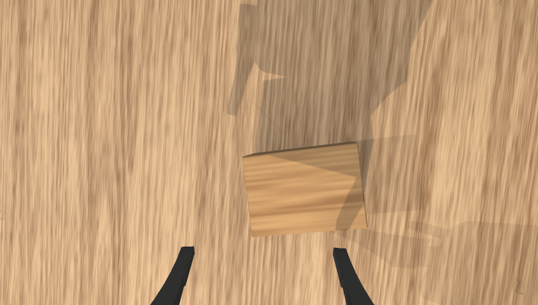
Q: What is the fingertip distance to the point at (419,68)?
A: 12.5 centimetres
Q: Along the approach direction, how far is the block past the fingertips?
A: 1.8 centimetres
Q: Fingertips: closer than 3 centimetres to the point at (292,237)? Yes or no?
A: No
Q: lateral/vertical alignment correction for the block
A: Right 2.0 centimetres, up 2.0 centimetres
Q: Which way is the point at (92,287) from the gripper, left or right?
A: Left
